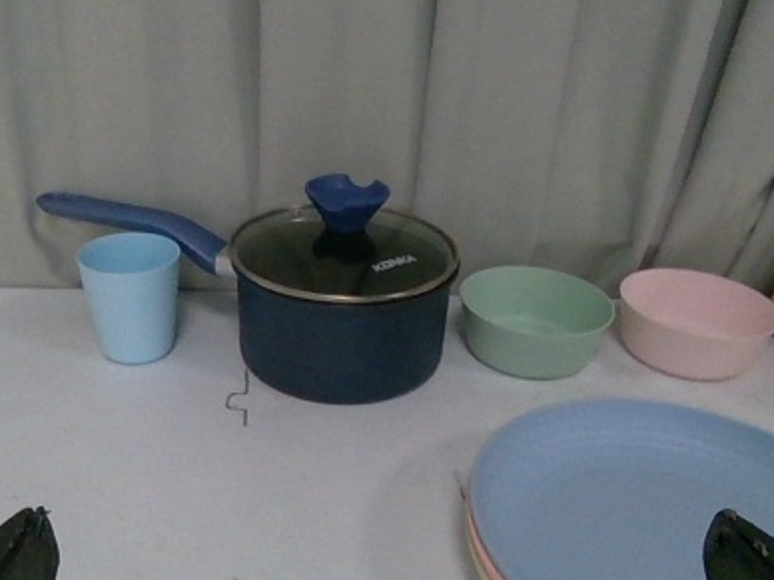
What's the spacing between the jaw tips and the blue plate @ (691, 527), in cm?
Distance is 43.5 cm.
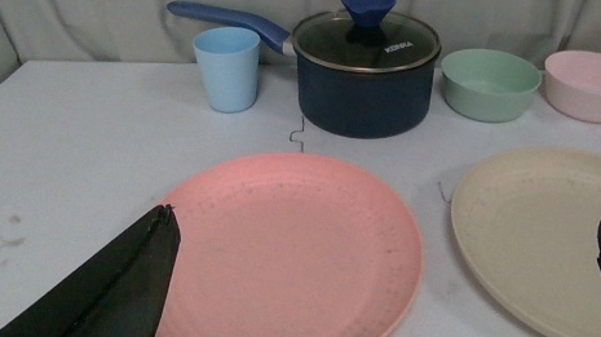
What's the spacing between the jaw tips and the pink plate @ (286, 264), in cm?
Distance is 33.8 cm.
